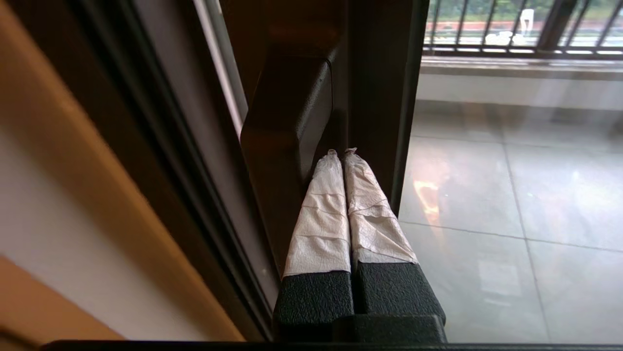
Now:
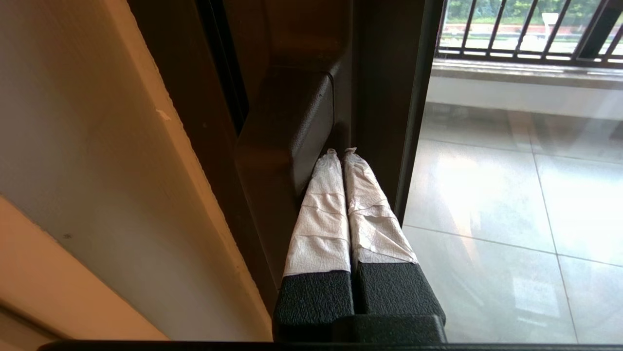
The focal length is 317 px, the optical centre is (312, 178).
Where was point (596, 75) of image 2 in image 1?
[557, 66]
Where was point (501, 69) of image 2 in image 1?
[469, 63]
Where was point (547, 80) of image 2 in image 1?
[513, 72]
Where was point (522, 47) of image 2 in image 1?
[487, 41]
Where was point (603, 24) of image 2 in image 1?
[559, 19]
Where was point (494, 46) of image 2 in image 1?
[461, 41]
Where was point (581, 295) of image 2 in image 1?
[547, 276]
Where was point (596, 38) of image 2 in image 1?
[554, 32]
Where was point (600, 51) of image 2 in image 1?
[560, 44]
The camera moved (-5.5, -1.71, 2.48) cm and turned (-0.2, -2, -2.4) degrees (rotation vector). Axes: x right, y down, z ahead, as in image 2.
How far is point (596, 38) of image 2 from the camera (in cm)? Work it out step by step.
Match in image 1: (554, 32)
Lens distortion: small
Corrected for the turn = (554, 32) rotated by (0.2, 2, 2.4) degrees = (579, 37)
Parallax in x = 579 - 596 = -17 px
Pixels from centre = 579 - 312 = 267 px
Depth = (focal length · move right - pixels from centre · move ahead) / parallax = (317 · (-5.5) - 267 · 2.48) / (-17) = (-1743.5 - 662.16) / (-17) = -2405.66 / (-17) = 141.5 cm
